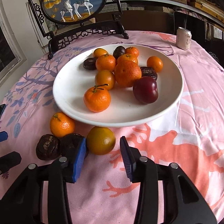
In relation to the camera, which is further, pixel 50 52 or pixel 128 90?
pixel 50 52

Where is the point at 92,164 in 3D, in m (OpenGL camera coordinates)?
(-0.024, -0.069, -0.125)

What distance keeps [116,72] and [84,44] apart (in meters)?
0.367

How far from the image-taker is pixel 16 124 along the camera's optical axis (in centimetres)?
18.3

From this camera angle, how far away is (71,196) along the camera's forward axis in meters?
0.098

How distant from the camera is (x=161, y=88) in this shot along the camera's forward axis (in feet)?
0.578

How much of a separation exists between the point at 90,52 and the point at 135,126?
0.232 metres

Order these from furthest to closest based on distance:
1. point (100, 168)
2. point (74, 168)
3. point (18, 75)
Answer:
point (18, 75) → point (100, 168) → point (74, 168)

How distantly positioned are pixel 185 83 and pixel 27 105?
1.263 feet

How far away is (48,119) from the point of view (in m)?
0.178

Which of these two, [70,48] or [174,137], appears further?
[70,48]

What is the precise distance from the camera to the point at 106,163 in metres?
0.124

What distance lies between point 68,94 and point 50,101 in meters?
0.058

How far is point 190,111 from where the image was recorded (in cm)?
14.7

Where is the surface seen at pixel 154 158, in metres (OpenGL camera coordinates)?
(0.056, -0.060, -0.119)

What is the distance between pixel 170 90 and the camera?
0.157m

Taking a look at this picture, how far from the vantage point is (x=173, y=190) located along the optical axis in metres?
0.046

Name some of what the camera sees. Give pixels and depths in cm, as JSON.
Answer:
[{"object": "yellow-green round citrus", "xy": [100, 140], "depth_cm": 11.4}]
